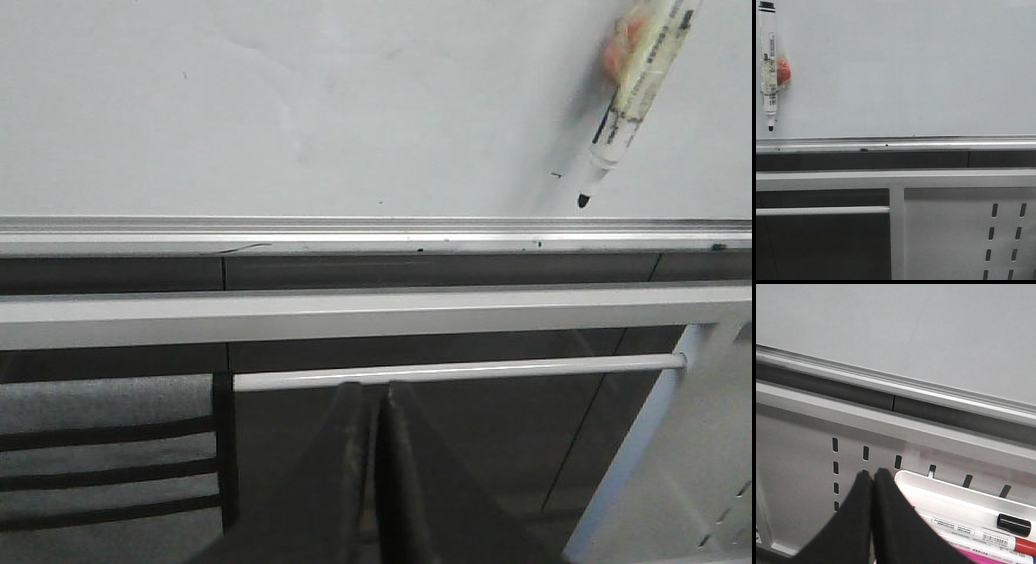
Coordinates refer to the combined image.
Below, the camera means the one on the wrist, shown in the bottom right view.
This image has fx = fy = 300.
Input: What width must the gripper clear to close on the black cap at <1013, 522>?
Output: 1.7cm.
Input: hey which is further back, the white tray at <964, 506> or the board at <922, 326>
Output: The white tray.
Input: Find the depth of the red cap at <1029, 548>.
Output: 30.1cm.
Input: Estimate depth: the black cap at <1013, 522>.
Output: 32.0cm.
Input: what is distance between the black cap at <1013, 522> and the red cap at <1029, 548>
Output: 2.7cm.
